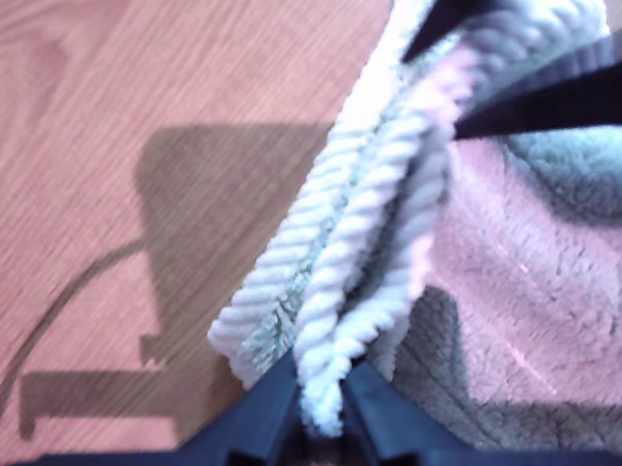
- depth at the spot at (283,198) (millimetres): 172
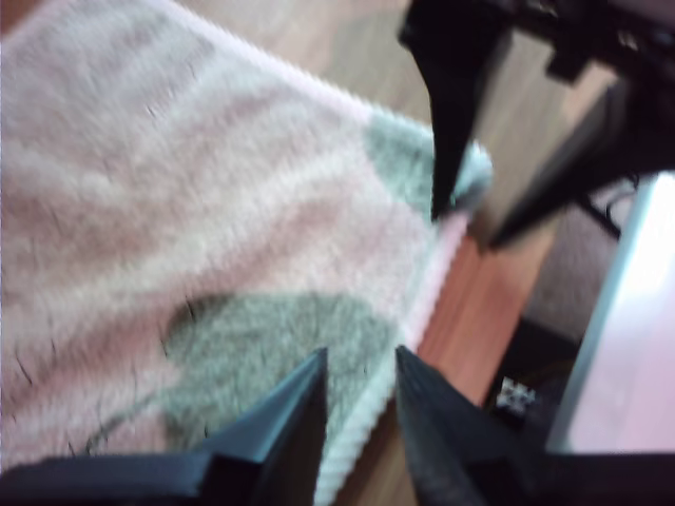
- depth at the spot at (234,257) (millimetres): 206
